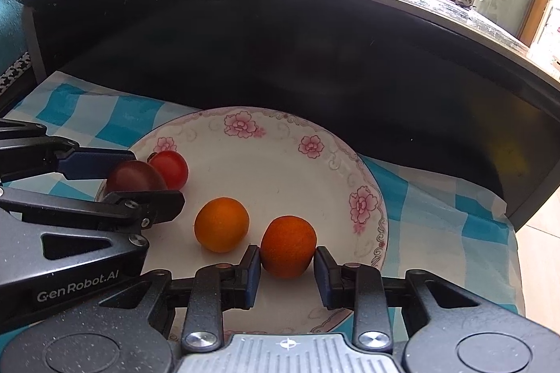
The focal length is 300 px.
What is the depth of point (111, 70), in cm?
25.6
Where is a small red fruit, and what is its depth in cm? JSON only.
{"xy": [170, 168], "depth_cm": 17.9}
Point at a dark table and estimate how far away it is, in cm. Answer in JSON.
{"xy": [368, 0], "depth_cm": 15.2}
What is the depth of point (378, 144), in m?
0.241
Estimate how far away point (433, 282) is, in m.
0.079
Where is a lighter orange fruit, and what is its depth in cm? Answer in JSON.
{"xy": [222, 225], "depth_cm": 16.3}
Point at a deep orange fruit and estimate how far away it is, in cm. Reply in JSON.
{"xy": [288, 246], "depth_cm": 13.3}
